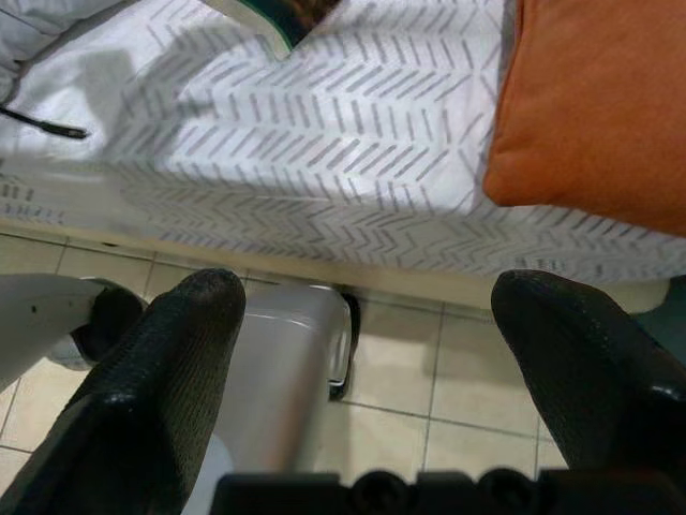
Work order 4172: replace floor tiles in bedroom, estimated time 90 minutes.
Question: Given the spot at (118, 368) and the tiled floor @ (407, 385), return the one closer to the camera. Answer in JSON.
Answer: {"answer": "spot at (118, 368)"}

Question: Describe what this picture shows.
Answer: Two dark gripper fingers point toward a surface covered in white fabric with a grey chevron pattern, with an orange cushion-like item on it, and a grey object stands on the tiled floor below.

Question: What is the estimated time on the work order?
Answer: The estimated time is 90 minutes.

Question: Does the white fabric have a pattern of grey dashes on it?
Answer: Yes, it does.

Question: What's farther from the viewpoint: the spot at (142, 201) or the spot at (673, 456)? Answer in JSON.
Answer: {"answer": "spot at (142, 201)"}

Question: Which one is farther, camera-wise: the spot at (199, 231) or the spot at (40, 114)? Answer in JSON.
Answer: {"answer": "spot at (199, 231)"}

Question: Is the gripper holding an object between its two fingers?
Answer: No, there is nothing gripped between the two fingers.

